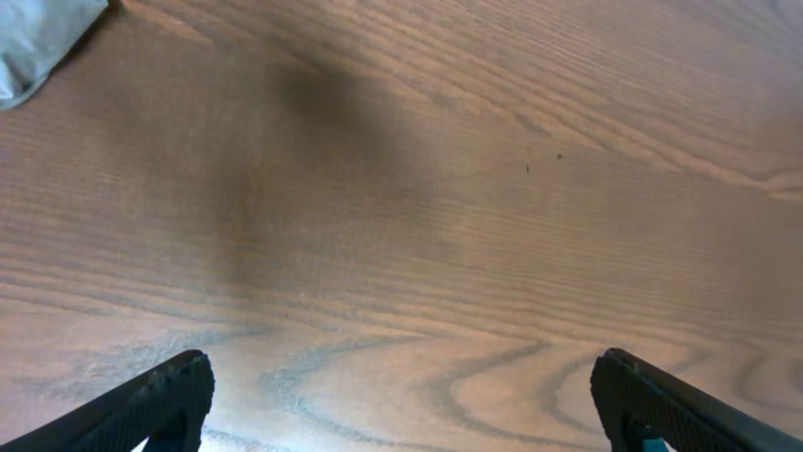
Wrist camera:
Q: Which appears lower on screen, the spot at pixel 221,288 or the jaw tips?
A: In the 2D image, the jaw tips appear lower than the spot at pixel 221,288.
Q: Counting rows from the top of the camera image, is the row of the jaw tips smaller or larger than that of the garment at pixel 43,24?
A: The row number is larger for the jaw tips.
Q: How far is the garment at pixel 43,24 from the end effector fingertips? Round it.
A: The gap between the jaw tips and the garment at pixel 43,24 is about 25 centimetres.
